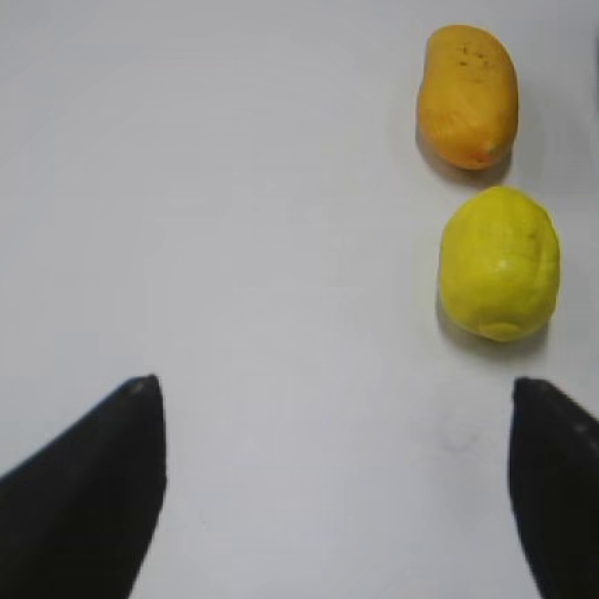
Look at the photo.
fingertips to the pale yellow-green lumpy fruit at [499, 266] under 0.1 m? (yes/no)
No.
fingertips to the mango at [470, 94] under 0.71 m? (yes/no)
Yes.
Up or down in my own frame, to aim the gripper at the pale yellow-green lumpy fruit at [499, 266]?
Down.
